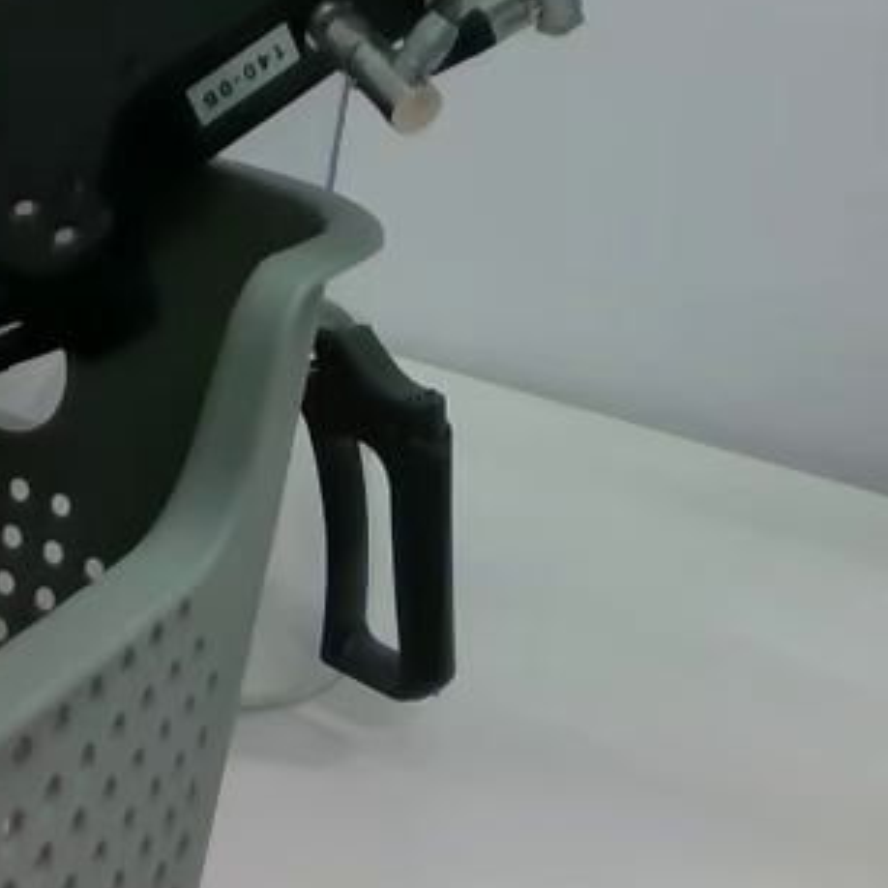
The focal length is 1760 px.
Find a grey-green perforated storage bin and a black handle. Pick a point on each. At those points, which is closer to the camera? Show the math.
Grey-green perforated storage bin: pixel (4, 689), depth ≈ 19.5 cm
Black handle: pixel (364, 399), depth ≈ 49.4 cm
Comparison: 19.5 < 49.4
Closer: grey-green perforated storage bin
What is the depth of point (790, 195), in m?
0.858
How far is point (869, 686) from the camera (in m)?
0.635
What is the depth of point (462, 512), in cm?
73.1
